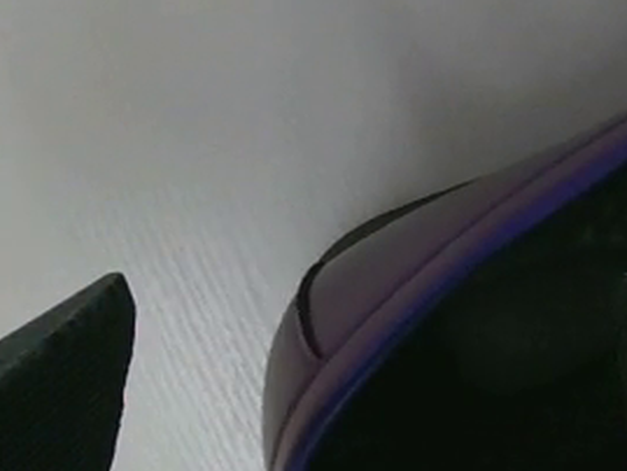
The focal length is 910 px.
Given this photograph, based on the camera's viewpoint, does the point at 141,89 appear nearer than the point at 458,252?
No

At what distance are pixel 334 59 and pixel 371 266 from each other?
0.304 feet

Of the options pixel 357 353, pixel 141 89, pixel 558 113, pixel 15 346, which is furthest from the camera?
pixel 141 89

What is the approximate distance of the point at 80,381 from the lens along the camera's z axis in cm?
12.4

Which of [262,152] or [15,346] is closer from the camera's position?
[15,346]

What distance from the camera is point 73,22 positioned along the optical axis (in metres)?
0.27

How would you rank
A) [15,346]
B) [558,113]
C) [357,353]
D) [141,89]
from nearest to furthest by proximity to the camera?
1. [15,346]
2. [357,353]
3. [558,113]
4. [141,89]

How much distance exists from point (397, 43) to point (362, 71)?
13 millimetres

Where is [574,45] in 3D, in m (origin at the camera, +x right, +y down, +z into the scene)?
(0.073, -0.053, 0.246)

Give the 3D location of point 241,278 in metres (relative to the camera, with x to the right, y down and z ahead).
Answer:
(-0.021, 0.012, 0.272)

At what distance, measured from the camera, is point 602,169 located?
165 millimetres

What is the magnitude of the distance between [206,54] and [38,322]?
0.514 feet

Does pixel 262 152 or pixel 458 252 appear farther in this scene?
pixel 262 152

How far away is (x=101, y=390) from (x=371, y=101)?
14.6 cm

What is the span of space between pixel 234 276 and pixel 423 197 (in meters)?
0.06

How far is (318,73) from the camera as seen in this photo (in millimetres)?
259

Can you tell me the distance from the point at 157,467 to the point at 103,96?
0.11 m

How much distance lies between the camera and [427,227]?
0.18 meters

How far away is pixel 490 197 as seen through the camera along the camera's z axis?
17.5 centimetres

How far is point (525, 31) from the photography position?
0.25m

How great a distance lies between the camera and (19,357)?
0.11 m

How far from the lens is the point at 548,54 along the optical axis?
24.7cm

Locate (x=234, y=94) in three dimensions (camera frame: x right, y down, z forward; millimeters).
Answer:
(-23, -41, 264)
